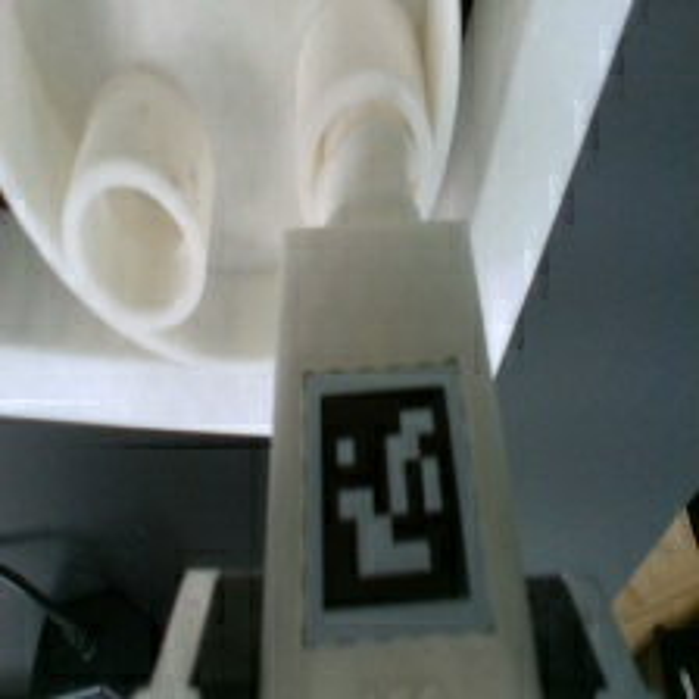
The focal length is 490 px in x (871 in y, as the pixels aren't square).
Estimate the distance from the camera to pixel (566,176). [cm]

Around 12.0 cm

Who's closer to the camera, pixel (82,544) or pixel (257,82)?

Pixel (257,82)

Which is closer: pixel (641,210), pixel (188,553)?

Pixel (641,210)

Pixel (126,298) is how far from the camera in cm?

Around 13.0 cm

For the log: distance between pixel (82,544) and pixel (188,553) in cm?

Around 5.3 cm

